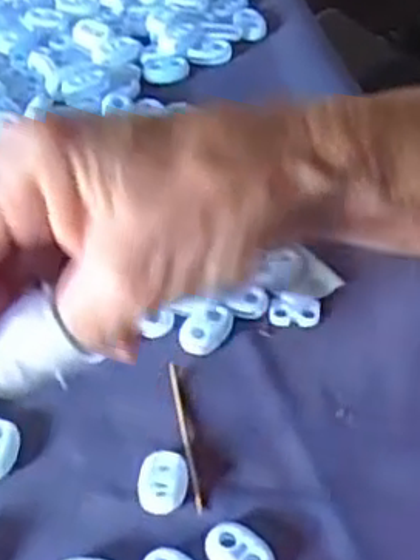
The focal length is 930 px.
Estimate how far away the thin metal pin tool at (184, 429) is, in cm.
31.1
